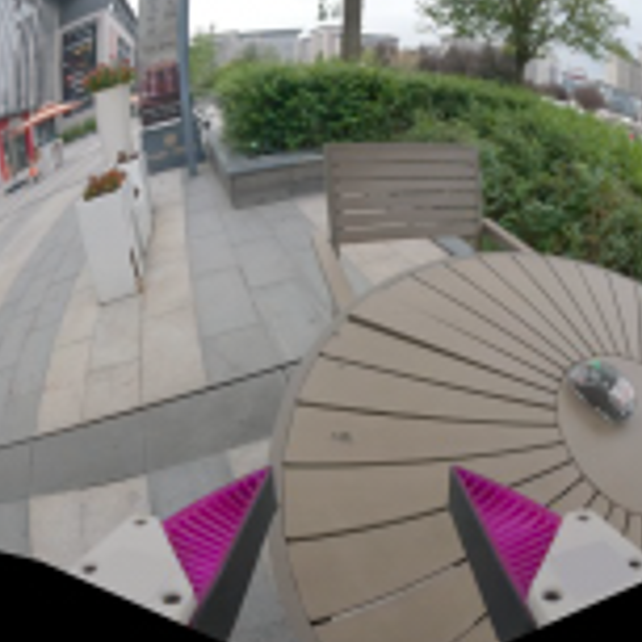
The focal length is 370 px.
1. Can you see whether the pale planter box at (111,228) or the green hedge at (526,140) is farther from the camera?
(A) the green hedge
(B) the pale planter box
(A) the green hedge
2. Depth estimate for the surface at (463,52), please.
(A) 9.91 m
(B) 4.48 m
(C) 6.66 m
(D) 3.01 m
(B) 4.48 m
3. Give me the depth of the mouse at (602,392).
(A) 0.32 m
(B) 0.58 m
(A) 0.32 m
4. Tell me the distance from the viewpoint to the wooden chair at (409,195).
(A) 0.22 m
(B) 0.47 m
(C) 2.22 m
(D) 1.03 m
(D) 1.03 m
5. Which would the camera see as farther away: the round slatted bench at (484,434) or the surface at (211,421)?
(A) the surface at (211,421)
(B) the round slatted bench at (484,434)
(A) the surface at (211,421)
